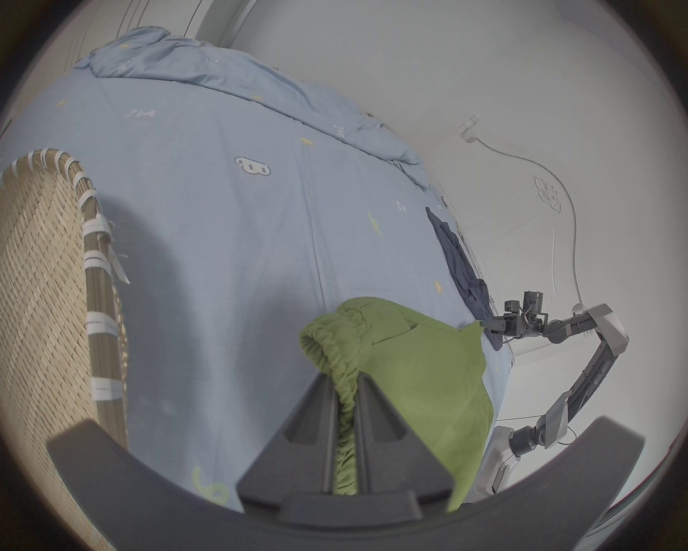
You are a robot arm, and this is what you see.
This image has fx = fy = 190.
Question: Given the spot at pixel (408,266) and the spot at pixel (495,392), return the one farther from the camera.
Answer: The spot at pixel (495,392) is further away.

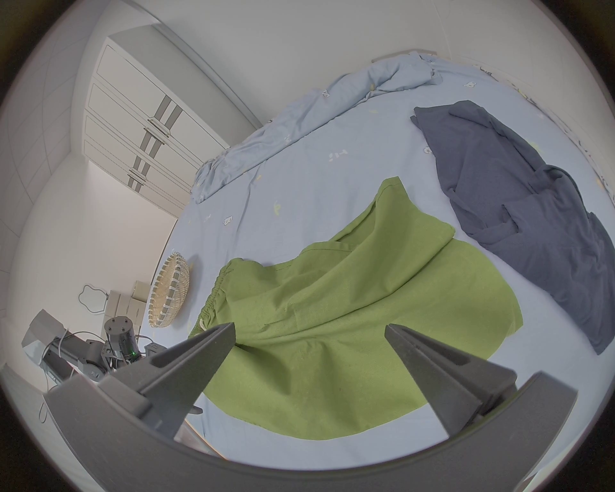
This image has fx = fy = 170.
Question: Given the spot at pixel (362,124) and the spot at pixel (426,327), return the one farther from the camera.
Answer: The spot at pixel (362,124) is further away.

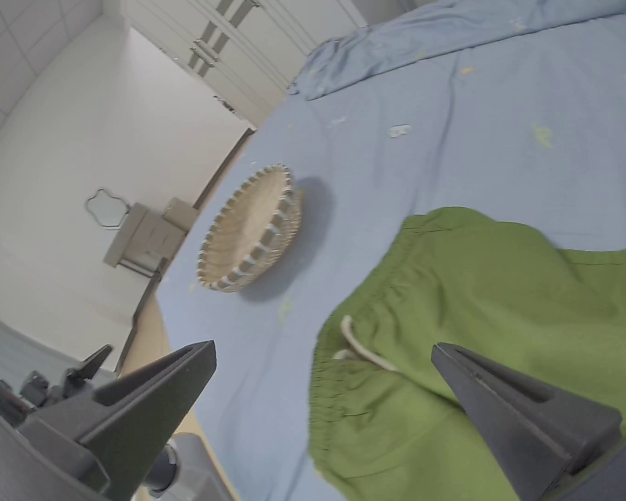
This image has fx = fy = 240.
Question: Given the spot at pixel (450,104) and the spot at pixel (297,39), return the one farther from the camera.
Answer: The spot at pixel (297,39) is further away.

